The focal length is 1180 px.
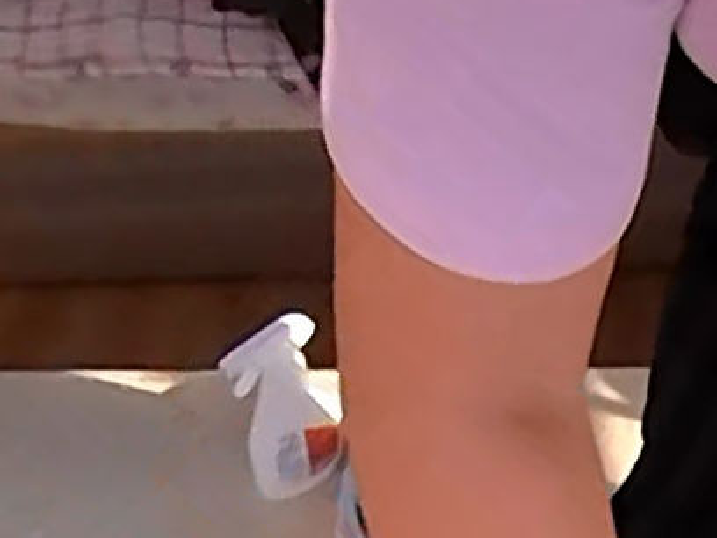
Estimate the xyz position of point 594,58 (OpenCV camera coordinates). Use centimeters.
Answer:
(5.3, -4.7, 26.3)

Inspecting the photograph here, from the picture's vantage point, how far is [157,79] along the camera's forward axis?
1856mm

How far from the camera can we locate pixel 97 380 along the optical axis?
52.06 inches

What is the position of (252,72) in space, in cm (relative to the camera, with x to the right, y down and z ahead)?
(-15.5, -28.8, 176.7)

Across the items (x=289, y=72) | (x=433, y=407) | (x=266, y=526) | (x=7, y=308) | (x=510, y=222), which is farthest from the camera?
(x=7, y=308)

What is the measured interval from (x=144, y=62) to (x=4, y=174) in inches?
10.63

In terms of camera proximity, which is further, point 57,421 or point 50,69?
point 50,69

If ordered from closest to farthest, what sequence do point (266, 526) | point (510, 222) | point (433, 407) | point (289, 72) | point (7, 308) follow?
point (510, 222) → point (433, 407) → point (266, 526) → point (289, 72) → point (7, 308)

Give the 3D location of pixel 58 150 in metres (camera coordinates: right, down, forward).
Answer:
(-0.444, -0.176, 1.810)

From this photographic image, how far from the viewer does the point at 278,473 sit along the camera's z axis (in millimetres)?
1179

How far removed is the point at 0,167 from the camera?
1.787 m

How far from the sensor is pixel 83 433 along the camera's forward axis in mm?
1285

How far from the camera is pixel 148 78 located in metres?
1.847

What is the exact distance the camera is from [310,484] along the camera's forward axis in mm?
1203

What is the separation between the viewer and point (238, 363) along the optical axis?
3.408ft

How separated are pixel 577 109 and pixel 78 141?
1619mm

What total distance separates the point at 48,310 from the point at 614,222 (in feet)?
5.756

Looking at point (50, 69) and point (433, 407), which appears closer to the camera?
point (433, 407)

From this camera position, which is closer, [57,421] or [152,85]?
[57,421]

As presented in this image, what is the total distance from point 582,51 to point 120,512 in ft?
3.466

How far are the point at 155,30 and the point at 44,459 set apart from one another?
0.815 meters

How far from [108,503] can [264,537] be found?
16.8 centimetres

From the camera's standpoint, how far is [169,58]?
1881 mm
